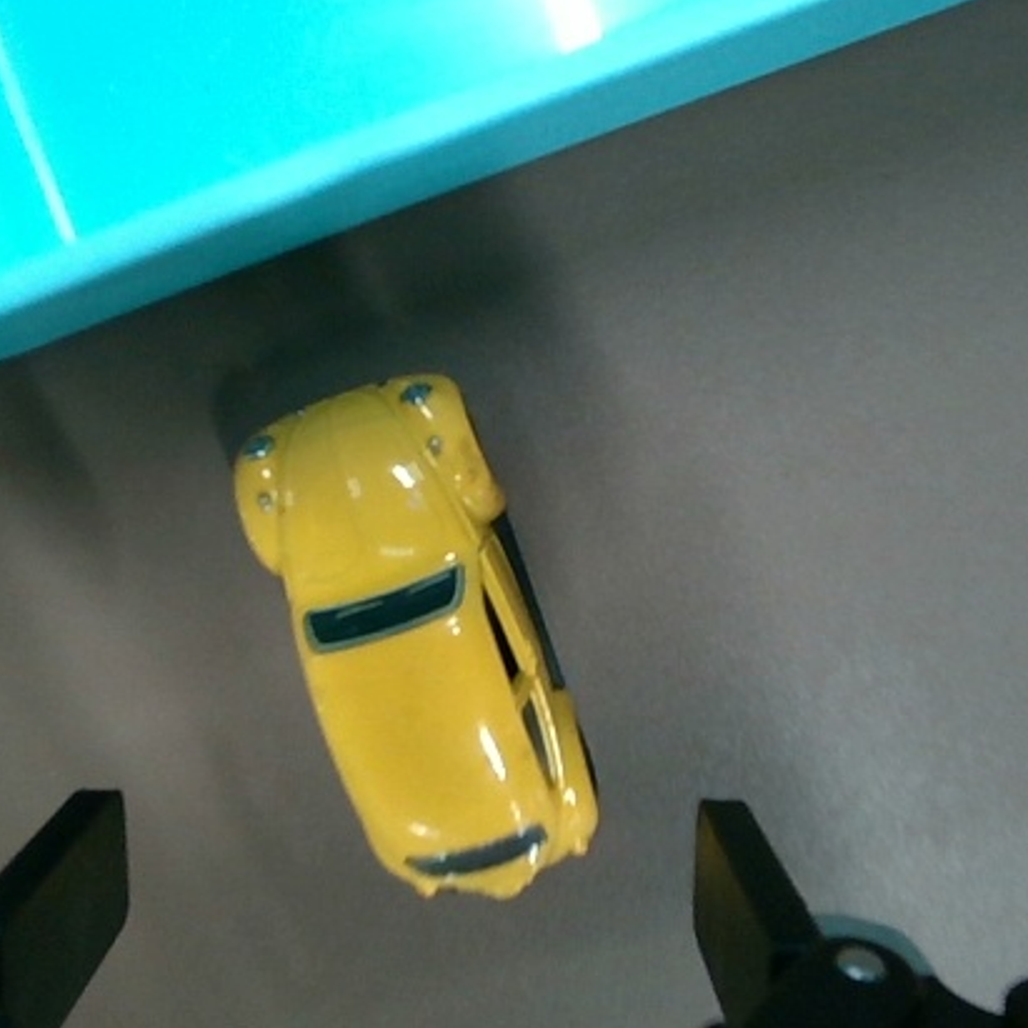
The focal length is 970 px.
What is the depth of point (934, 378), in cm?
18.9
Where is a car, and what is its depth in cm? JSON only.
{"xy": [416, 636], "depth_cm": 16.9}
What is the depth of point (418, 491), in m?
0.169
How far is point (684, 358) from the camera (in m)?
0.191
